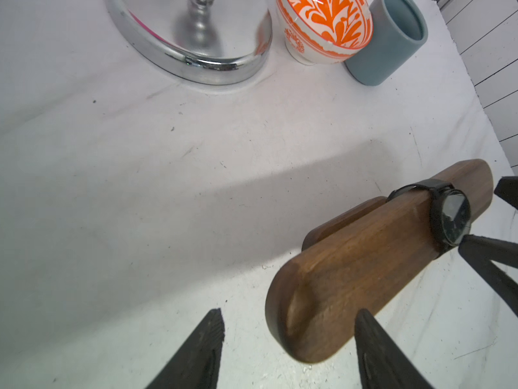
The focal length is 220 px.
If you stood in front of the camera, facing it, which way, left or right, would you turn your head to look straight at the blue-grey cup at (371, 64)? Answer: Left
Measuring how far the black watch at (449, 214) is from the blue-grey cup at (371, 64), with the tape's end hooked on the black watch at (449, 214), which way does the tape run across the photo: right or left? Answer: Left
If you read the photo like a line of Hebrew text, does the black watch at (449, 214) come after or before the middle? Answer: Before
Ranking the objects by how close they appear to the image's bottom edge, closest first, does the black watch at (449, 214) rank above the blue-grey cup at (371, 64)? Answer: Yes
